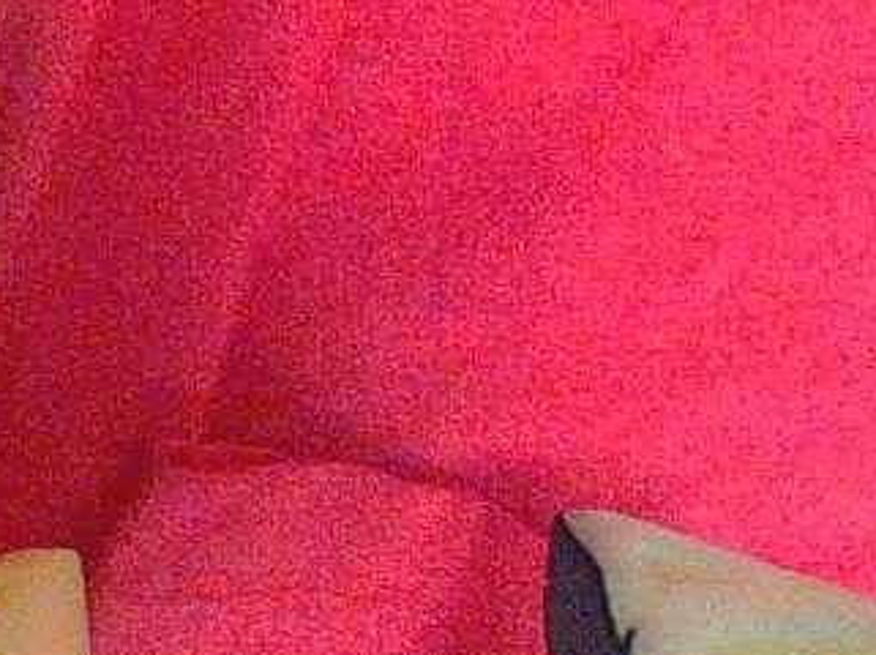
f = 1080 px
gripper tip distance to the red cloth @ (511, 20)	6cm
